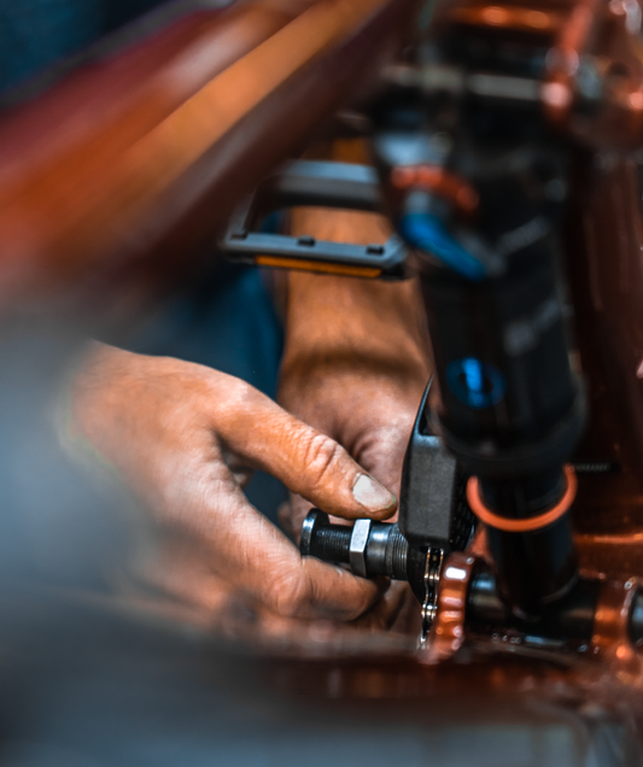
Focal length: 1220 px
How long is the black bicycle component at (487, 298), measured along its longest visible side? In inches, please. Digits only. 6.6
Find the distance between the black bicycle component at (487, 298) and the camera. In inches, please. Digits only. 13.8
